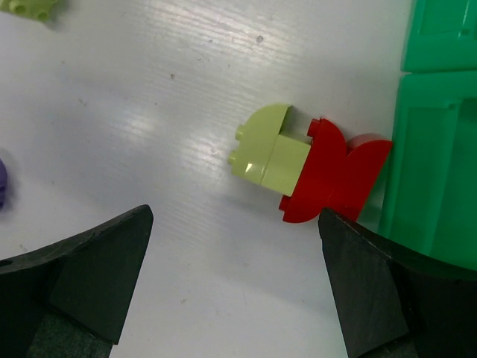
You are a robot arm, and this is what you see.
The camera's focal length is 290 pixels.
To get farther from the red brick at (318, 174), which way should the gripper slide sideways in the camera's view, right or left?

Left

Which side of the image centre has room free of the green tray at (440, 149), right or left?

Left

